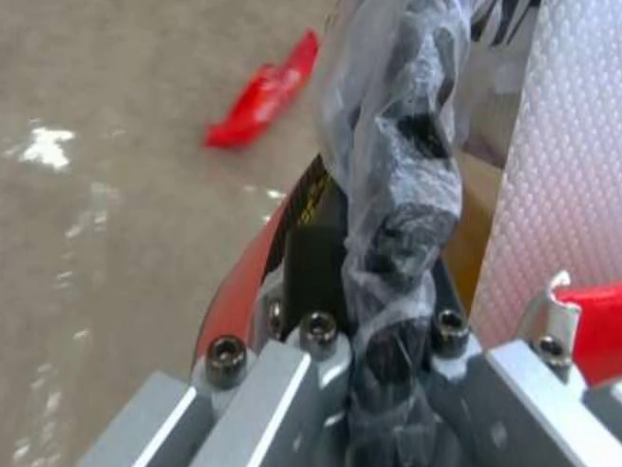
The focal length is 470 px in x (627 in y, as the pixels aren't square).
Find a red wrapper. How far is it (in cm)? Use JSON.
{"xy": [265, 92], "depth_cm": 58.4}
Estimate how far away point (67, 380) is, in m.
0.429
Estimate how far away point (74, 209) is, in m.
0.486
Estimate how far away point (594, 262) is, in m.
0.136
